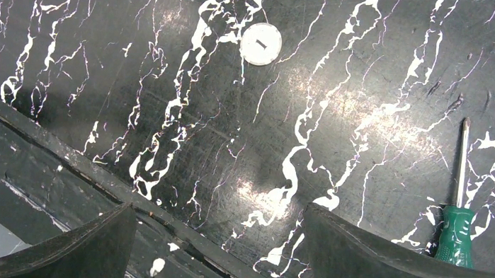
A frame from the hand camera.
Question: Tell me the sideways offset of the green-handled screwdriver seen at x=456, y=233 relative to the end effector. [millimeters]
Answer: Should be 193 mm right.

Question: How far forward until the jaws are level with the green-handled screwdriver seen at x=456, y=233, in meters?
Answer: About 0.035 m along the axis.

